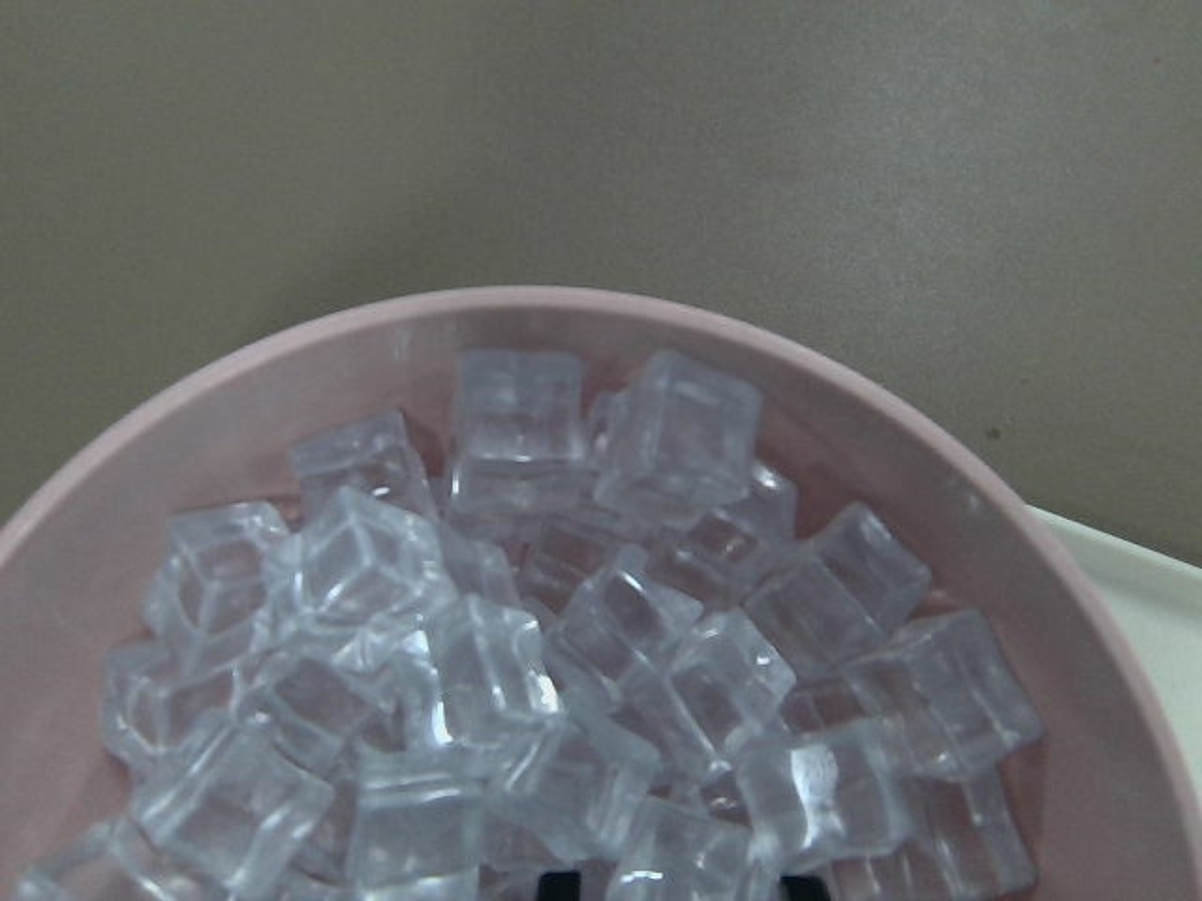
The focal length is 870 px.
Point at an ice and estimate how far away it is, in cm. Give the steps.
Location: (519, 460)
Opposite edges: (455, 431), (583, 431)
Apparent span = 583 - 455 = 128 px
True span ~ 2.3 cm
Depth = focal length * true span / apparent span = 870 * 2.3 / 128 = 15.6 cm
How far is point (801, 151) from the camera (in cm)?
24.4
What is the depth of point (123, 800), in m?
0.168
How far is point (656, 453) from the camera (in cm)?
15.0
